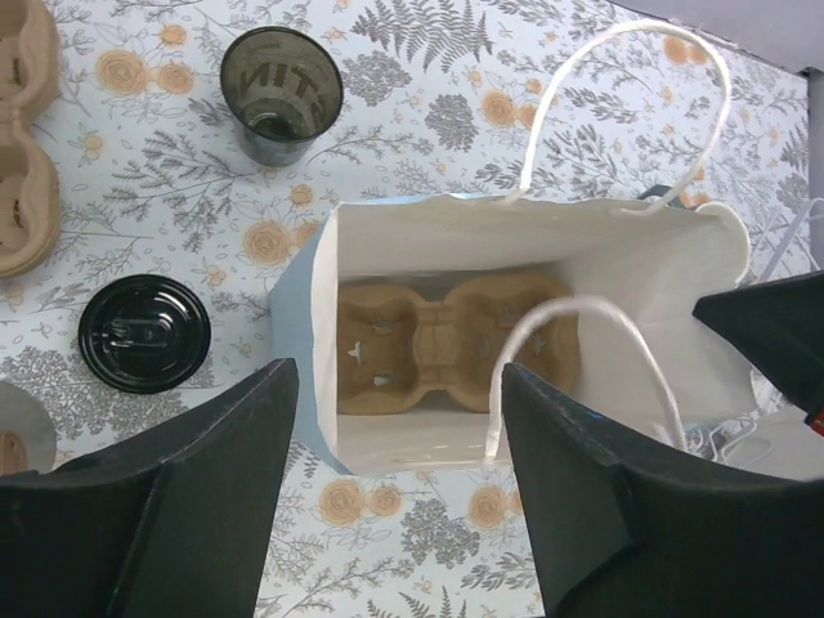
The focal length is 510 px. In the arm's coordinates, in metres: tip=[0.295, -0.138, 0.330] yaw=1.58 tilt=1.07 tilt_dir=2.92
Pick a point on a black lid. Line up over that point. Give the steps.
Black lid: at (144, 337)
Where the gripper would land: (264, 381)
Error right in the image ≈ -0.094 m
Error up in the image ≈ 0.032 m
Image right, in the arm's axes = (cos(yaw), sin(yaw)) = (cos(1.58), sin(1.58)) = (-0.009, 1.000)
Image up, in the arm's axes = (-sin(yaw), cos(yaw)) = (-1.000, -0.009)
Move = error right · image right + error up · image up = -0.094 · (-0.009, 1.000) + 0.032 · (-1.000, -0.009) = (-0.031, -0.094) m
New position = tip + move = (0.295, -0.138) + (-0.031, -0.094) = (0.264, -0.232) m
Distance to move = √((-0.031)² + (-0.094)²) = 0.099 m
Already lined up (within 0.02 m)? 0.099 ≥ 0.02, so no
